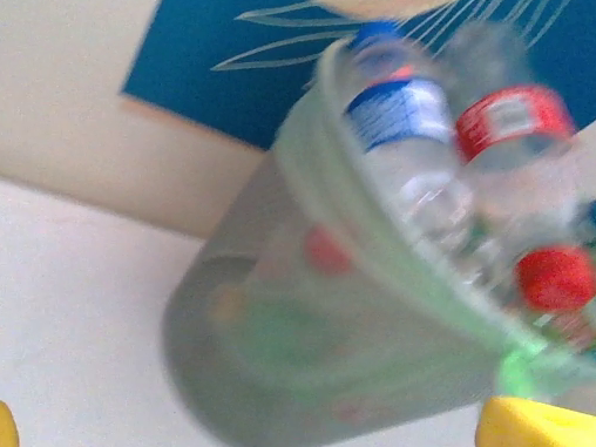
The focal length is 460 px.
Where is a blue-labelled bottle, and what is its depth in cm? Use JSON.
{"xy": [399, 112], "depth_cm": 23.7}
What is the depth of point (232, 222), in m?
0.36
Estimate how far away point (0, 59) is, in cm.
36.2
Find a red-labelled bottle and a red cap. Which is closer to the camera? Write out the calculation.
Red-labelled bottle: at (514, 117), depth ≈ 24.9 cm
Red cap: at (557, 277), depth ≈ 20.4 cm
Comparison: 20.4 < 24.9
Closer to the camera: red cap
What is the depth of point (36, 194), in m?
0.45
